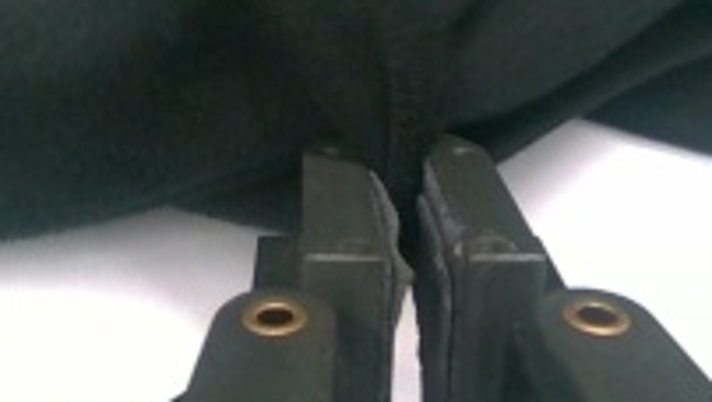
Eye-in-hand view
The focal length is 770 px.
depth of the spot at (682,5)
Report lengths in cm. Round it. ~16cm
Estimate the true distance between the spot at (509,104) and the spot at (153,93). Report lengths in cm. Round it. ~6cm
Find the real distance, not the image one, between the spot at (107,37) and the spot at (682,5). Report lengths in cm. Round it. ~12cm
Which is nearer to the camera, would you say: the spot at (449,44) or the spot at (537,361)? the spot at (537,361)
What is the Euclidean distance between the spot at (537,361) and the spot at (287,128)? Report lengths in cm. Round it. ~7cm
Distance of the spot at (509,104) from the lens? Report lengths in cm. Round it. ~14cm
